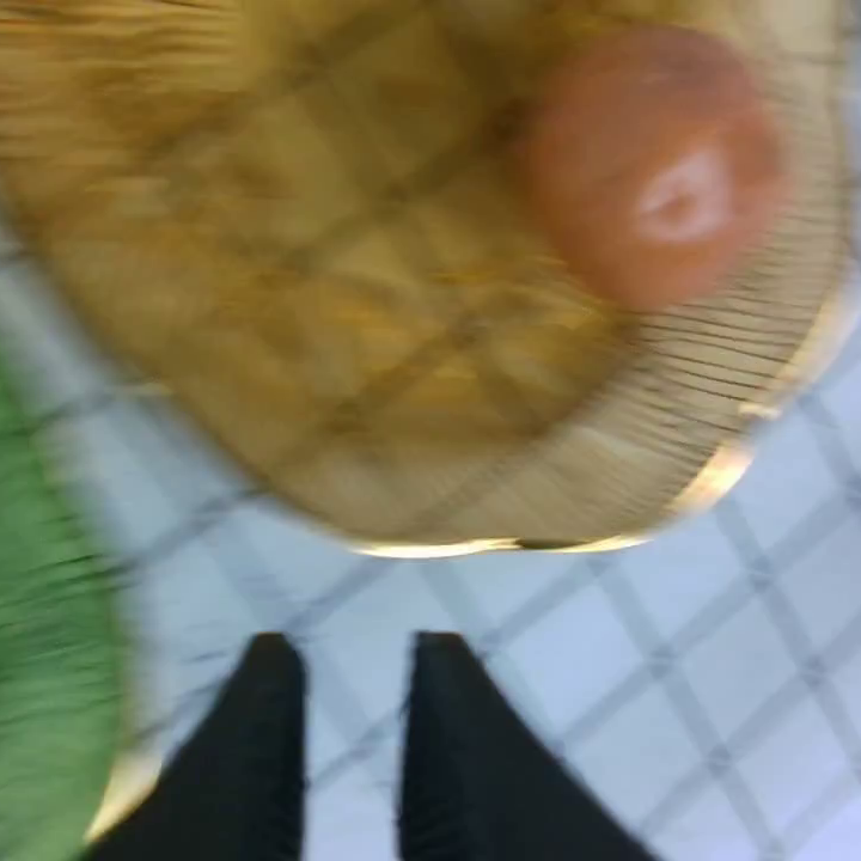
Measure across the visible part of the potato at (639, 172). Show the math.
Actual span ≈ 6.9 cm
Endpoints: (536, 219), (771, 113)
Apparent span = √((771 - 536)² + (219 - 113)²) = 258 px
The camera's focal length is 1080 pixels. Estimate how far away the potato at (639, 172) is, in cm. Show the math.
Distance = focal length · actual span / apparent span = 1080 · 6.9 / 258 = 28.9 cm
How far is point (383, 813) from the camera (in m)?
0.311
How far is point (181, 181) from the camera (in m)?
0.273
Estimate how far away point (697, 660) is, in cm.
35.1
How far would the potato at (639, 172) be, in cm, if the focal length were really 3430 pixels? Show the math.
Distance = focal length · actual span / apparent span = 3430 · 6.9 / 258 = 91.7 cm
